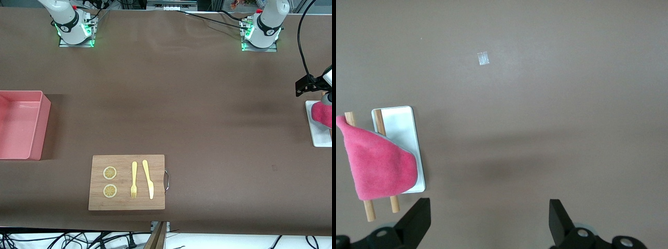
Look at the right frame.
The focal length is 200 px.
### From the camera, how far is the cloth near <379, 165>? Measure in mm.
roughly 421 mm

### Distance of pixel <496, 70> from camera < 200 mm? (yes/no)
no

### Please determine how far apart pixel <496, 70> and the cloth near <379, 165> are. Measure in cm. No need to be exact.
roughly 34 cm

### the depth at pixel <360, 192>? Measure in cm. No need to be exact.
roughly 41 cm

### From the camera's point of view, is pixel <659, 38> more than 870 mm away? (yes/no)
no

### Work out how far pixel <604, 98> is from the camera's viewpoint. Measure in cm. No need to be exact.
roughly 51 cm

